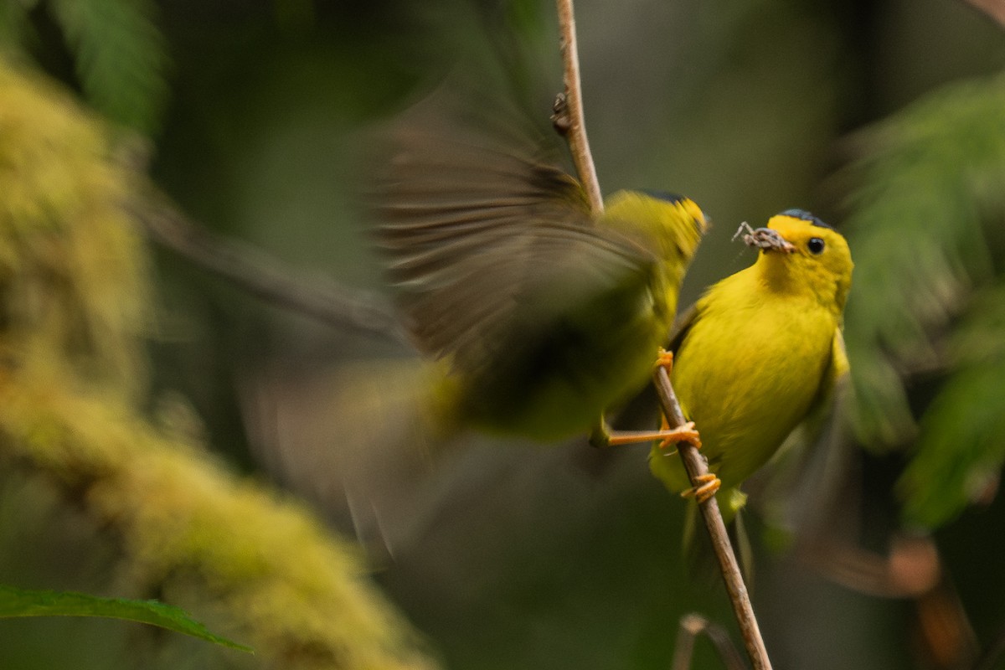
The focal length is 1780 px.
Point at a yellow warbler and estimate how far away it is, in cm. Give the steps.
Location: (527, 277)
Opposite edges: (391, 136), (650, 437)
Apparent span = sqrt((650 - 391)^2 + (437 - 136)^2) = 397 px
Actual span: about 6.3 cm
Distance from the camera = focal length * actual span / apparent span = 1780 * 6.3 / 397 = 28.2 cm
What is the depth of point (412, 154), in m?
0.28
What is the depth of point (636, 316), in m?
0.32
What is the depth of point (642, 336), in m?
0.32
